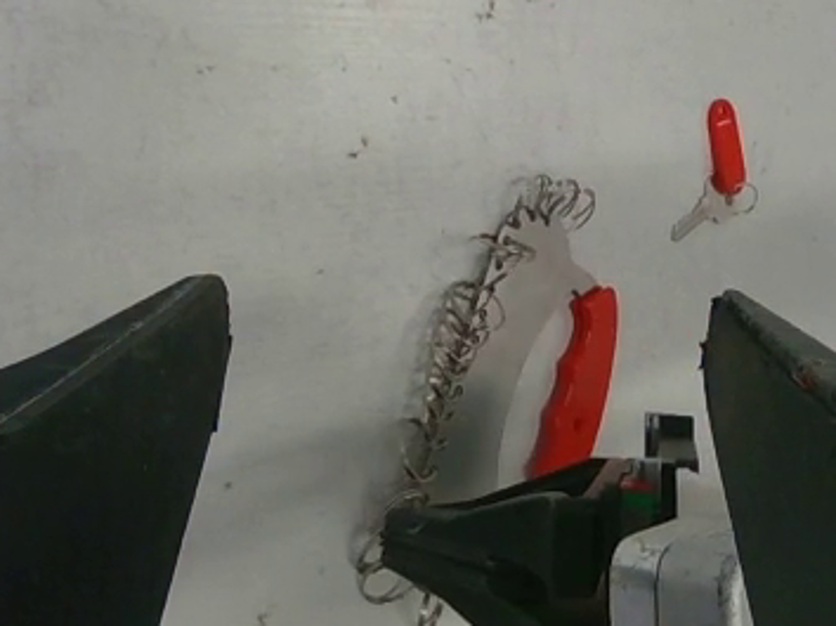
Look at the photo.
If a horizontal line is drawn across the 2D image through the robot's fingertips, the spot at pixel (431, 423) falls below it.
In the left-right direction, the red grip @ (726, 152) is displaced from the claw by 117 mm right.
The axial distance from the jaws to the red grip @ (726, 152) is 231 mm.
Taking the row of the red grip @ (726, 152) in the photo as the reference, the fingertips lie below it.
